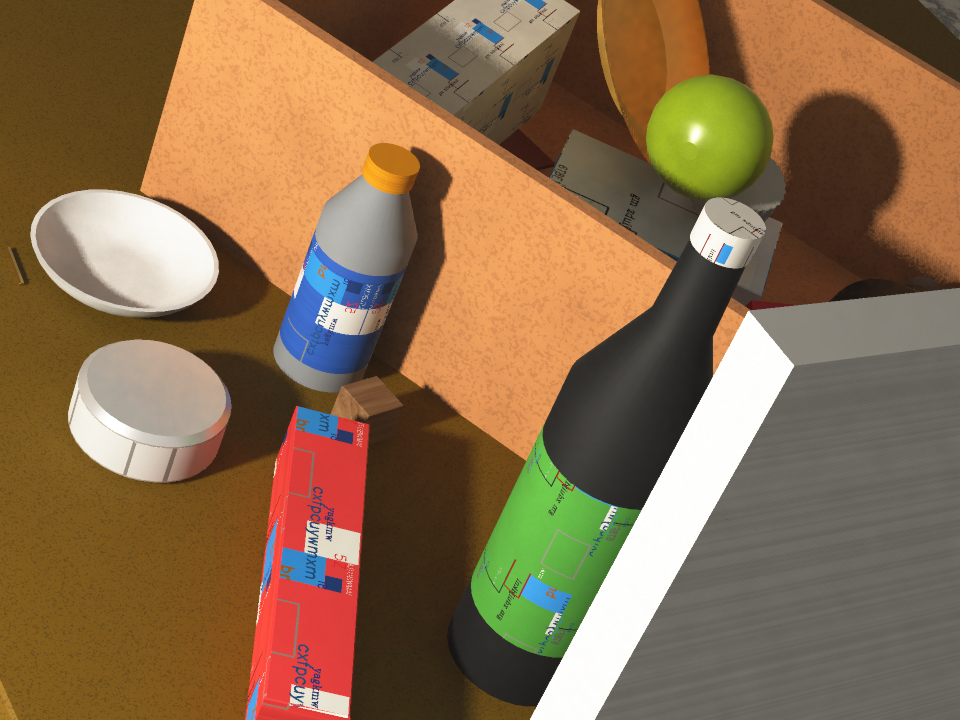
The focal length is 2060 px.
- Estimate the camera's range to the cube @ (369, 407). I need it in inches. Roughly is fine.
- ~47 in
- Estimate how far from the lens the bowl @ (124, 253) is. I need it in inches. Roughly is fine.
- ~49 in
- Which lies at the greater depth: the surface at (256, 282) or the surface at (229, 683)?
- the surface at (256, 282)
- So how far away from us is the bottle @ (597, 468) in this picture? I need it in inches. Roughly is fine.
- ~39 in
